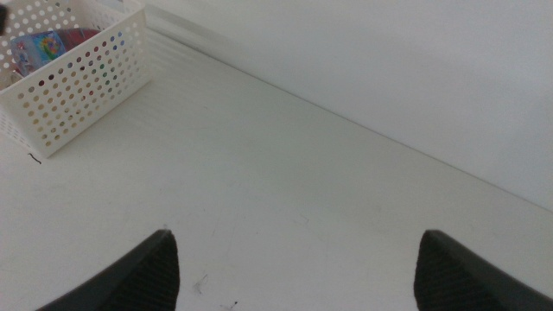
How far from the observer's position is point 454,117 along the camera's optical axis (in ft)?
1.832

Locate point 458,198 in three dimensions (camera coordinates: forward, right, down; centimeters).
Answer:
(58.7, 27.2, 6.5)

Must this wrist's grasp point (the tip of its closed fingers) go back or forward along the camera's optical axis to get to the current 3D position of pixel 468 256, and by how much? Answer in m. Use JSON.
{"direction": "back", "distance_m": 0.022}

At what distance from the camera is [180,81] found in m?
0.723

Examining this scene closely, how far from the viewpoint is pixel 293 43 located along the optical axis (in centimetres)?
63.6

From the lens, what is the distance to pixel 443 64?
1.684 ft

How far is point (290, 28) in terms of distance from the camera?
2.023 ft

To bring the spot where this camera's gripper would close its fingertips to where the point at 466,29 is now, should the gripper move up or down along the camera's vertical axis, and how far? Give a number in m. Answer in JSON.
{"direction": "up", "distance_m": 0.180}

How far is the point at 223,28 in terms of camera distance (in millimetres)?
706

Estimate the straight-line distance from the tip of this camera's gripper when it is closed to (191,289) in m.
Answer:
0.406

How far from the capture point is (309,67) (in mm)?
652

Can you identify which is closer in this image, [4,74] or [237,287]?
[237,287]

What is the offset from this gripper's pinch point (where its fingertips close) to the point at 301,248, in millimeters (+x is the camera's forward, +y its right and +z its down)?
(407, 26, 94)

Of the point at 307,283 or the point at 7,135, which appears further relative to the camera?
the point at 7,135

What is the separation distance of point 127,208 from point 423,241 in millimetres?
509

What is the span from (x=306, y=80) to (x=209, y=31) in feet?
0.696

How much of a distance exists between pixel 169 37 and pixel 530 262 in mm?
738

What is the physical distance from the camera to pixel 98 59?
0.589m

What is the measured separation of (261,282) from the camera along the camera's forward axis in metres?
0.494

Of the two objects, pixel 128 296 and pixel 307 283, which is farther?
pixel 307 283

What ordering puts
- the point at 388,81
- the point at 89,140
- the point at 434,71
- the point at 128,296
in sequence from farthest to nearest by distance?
the point at 89,140 > the point at 388,81 > the point at 434,71 > the point at 128,296

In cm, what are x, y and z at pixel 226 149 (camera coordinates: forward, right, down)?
(62.7, -8.0, -0.9)

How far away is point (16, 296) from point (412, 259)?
0.498m

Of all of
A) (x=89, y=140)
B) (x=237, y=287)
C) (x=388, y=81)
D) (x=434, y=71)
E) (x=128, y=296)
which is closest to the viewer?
(x=128, y=296)

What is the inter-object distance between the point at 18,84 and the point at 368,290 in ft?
1.682

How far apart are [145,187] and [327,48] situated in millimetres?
345

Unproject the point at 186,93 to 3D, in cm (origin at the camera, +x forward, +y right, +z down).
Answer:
(70.3, -16.2, -11.0)
